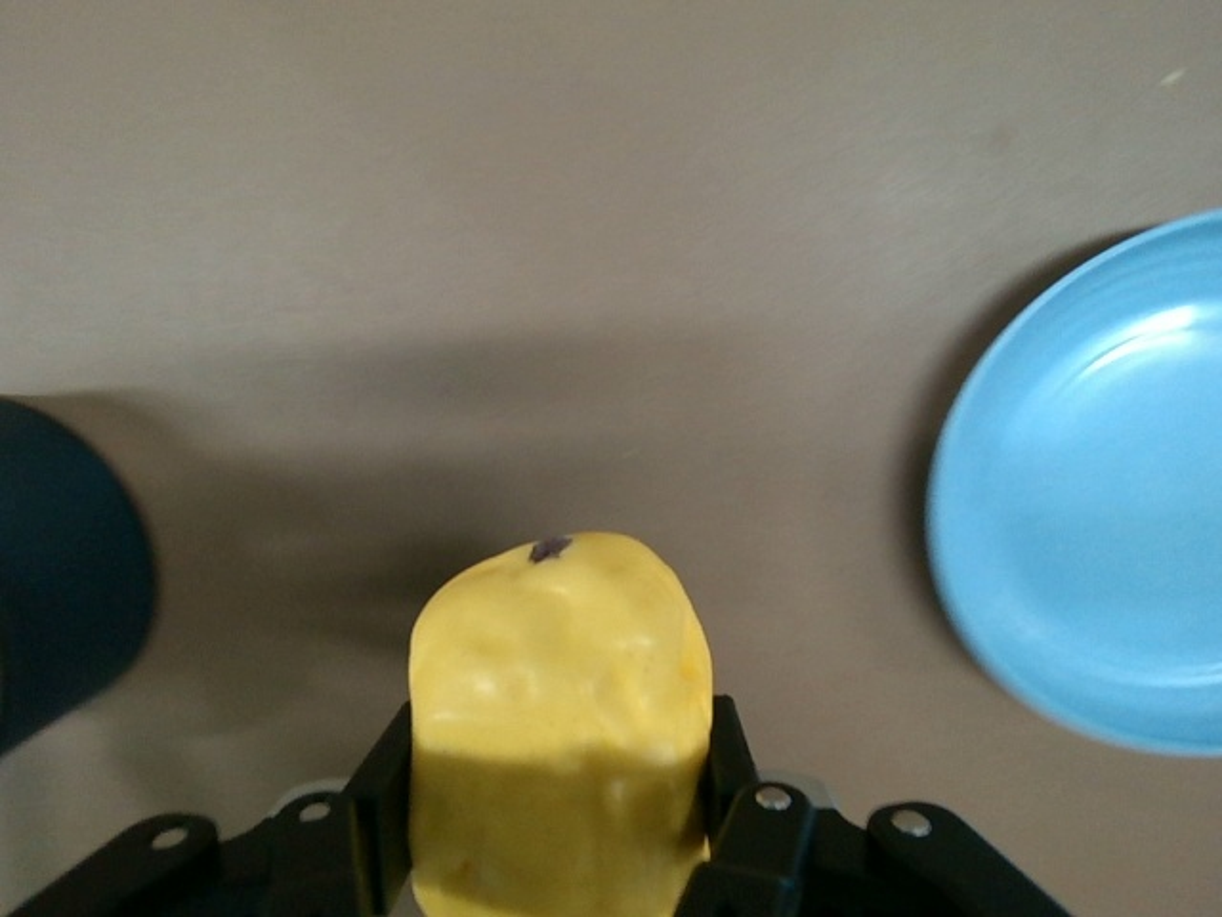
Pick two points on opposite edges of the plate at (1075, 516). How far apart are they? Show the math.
Actual size ≈ 17.2 cm
Opposite edges: (1074, 272), (1074, 726)
Size in pixels = 726 - 272 = 454 px
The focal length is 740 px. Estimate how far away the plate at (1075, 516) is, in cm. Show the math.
Distance from the camera = focal length * actual size / size in pixels = 740 * 17.2 / 454 = 28.0 cm
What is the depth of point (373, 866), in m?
0.118
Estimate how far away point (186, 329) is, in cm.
31.7
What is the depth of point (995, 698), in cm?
30.4
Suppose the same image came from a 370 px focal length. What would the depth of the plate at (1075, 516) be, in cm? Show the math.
Distance from the camera = focal length * actual size / size in pixels = 370 * 17.2 / 454 = 14.0 cm
